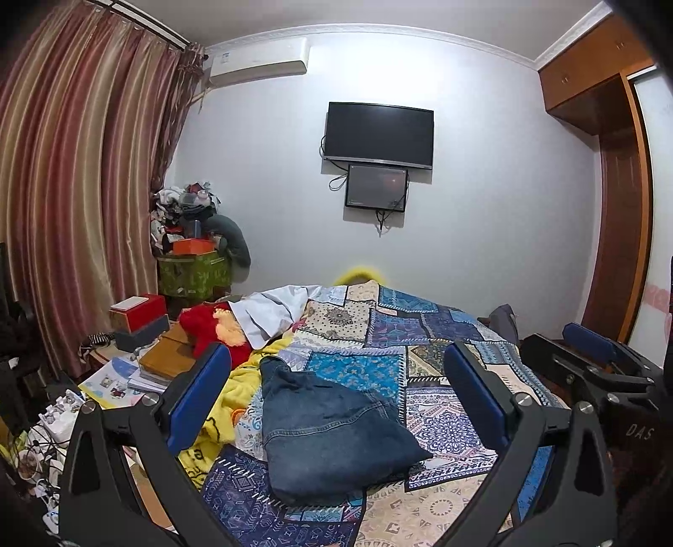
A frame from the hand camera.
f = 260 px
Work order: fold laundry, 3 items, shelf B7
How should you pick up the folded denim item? Pinch a thick fold and lift slowly
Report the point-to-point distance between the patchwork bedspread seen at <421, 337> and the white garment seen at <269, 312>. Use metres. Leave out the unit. 0.52
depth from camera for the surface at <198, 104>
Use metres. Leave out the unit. 1.72
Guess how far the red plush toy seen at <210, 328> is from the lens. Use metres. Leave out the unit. 0.68
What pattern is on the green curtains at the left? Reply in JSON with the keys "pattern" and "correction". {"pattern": "vertical stripes", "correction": "The curtains are red and beige, not green."}
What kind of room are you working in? A cluttered bedroom
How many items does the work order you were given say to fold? 3 items
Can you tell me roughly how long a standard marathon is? A marathon is about 42.2 kilometres long.
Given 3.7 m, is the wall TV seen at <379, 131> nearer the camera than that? yes
